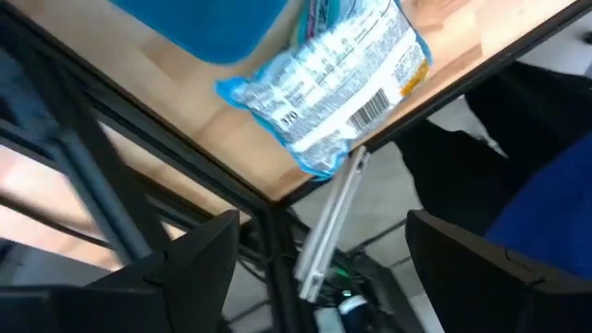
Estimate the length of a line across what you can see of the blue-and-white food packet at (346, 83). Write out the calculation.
Real size ≈ 8.8 cm
Opposite edges: (294, 34), (384, 119)
Apparent size = √((384 − 294)² + (119 − 34)²) = 124 px
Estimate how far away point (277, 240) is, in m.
0.277
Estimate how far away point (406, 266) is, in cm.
236.7
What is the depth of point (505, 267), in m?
0.065
